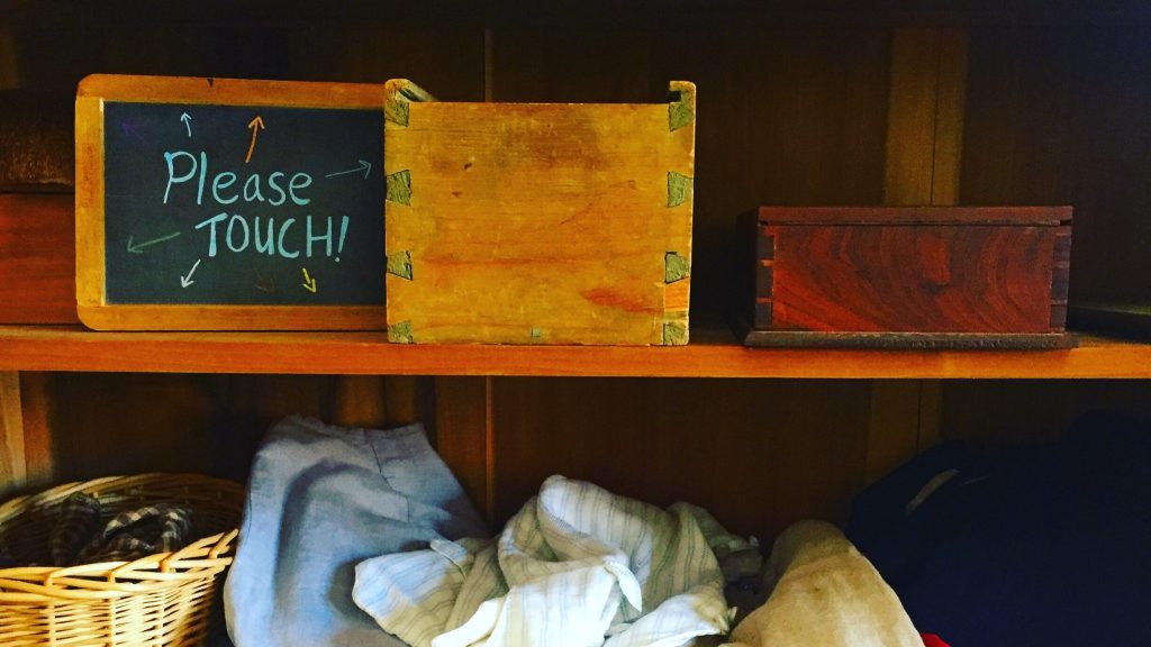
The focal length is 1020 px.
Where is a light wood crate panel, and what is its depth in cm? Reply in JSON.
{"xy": [538, 221], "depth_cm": 76.0}
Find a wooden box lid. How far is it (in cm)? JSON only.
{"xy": [917, 216], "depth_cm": 74.7}
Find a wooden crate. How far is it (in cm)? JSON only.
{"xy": [907, 276], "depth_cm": 75.0}
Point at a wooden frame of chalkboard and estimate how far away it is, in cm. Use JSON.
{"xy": [219, 199], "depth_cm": 83.8}
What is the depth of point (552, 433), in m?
1.055
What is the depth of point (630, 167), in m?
0.754
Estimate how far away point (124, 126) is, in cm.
82.7
